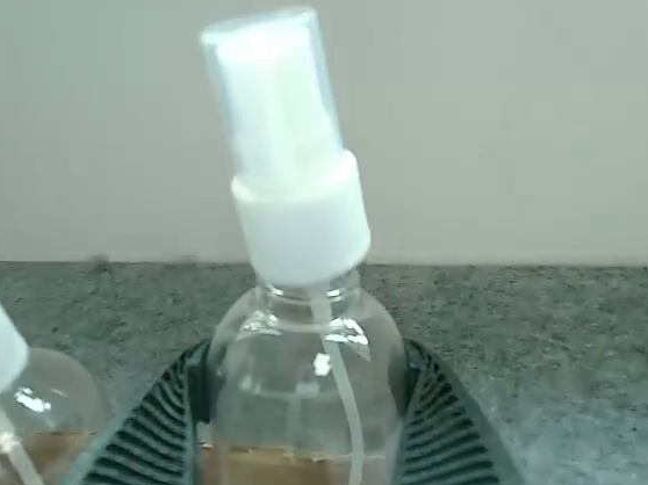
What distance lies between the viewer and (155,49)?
26.5 cm

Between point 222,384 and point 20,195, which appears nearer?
point 222,384

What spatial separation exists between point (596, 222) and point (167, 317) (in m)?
0.232

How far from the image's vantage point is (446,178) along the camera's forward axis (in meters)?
0.273

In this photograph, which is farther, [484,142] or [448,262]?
[448,262]

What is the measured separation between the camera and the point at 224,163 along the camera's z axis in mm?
292

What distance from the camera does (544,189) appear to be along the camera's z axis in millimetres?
266

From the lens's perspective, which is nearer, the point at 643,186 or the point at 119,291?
the point at 643,186

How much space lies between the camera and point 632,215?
0.265m

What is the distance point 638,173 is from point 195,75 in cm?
22.3

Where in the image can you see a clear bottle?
(294,368)

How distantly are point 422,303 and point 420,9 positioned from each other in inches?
5.45

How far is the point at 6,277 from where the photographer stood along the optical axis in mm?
343

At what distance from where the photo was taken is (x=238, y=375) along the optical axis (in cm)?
10.7

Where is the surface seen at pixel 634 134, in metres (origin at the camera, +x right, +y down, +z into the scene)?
(0.144, -0.050, 0.244)

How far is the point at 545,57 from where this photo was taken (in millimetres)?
234

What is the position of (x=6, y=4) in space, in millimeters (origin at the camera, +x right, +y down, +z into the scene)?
(-160, -120, 266)

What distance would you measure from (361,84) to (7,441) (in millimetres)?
209
